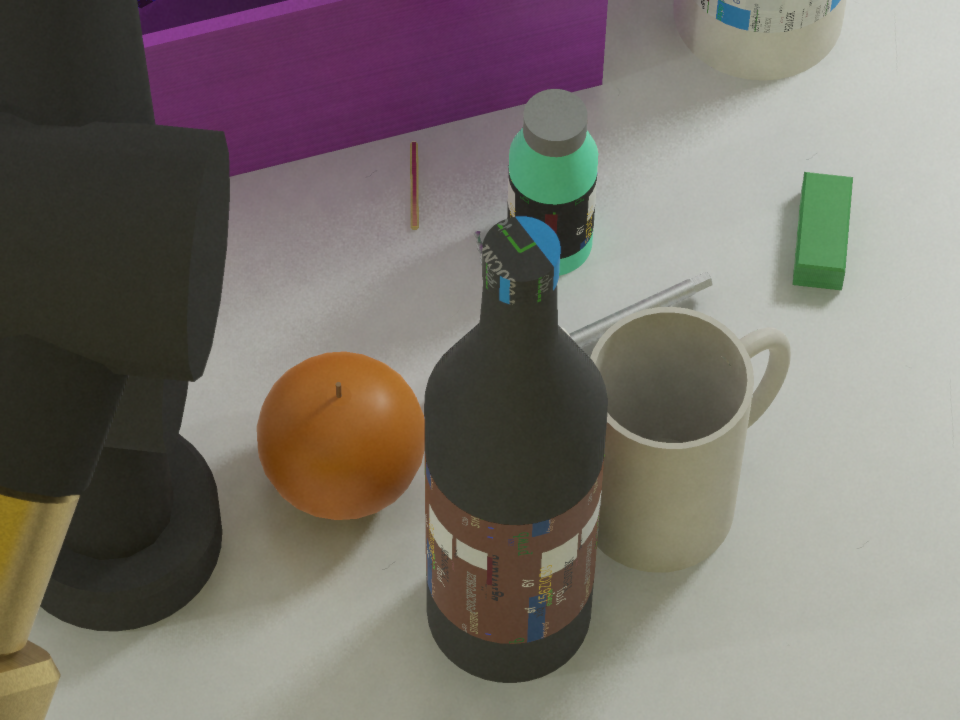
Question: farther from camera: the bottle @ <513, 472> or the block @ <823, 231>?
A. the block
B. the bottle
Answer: A

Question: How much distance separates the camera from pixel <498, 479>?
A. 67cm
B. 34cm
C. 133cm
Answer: C

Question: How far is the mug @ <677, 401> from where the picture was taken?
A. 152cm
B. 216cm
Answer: A

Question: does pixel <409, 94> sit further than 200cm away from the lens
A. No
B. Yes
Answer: A

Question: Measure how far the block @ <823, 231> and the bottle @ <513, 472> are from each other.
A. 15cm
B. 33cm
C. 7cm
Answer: B

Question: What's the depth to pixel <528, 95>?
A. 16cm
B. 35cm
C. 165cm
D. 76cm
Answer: C

